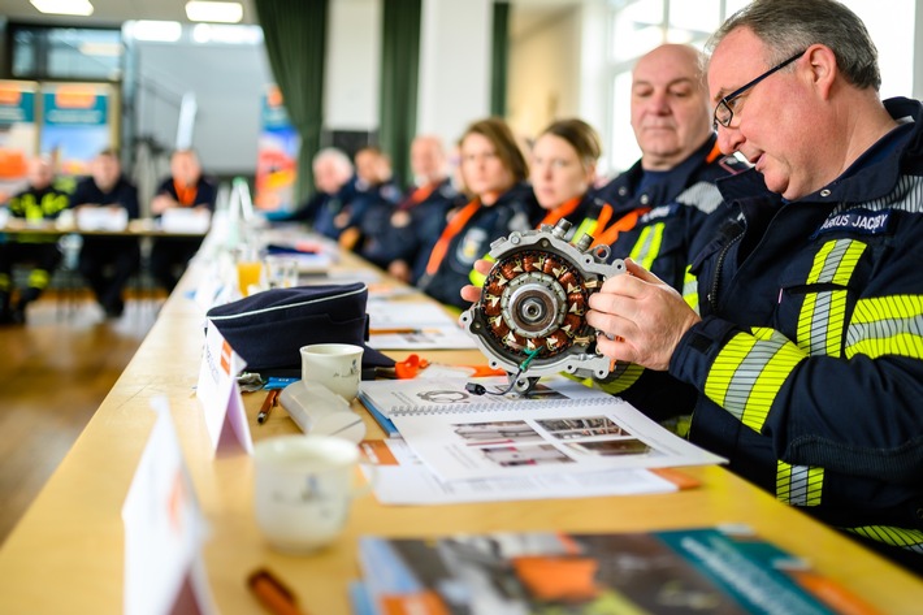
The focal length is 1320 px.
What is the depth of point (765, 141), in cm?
128.7
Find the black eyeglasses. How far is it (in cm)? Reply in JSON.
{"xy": [726, 102], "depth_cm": 133.0}
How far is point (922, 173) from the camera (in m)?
1.176
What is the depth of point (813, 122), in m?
1.261
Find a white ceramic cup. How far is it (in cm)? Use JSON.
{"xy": [304, 489], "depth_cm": 88.0}
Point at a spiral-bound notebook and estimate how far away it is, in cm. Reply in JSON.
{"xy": [523, 429], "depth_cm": 113.7}
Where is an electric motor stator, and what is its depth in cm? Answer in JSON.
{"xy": [541, 306], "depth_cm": 121.9}
